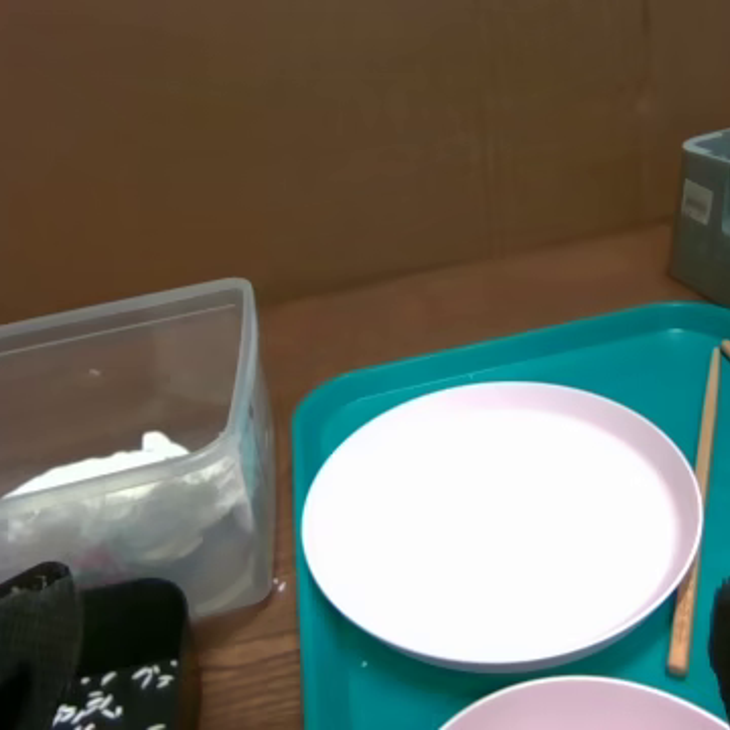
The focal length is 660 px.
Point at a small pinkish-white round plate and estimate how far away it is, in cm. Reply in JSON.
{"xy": [503, 505], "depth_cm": 33.4}
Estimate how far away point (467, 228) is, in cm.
60.6
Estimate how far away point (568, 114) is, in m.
0.568
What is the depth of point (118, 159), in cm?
54.4
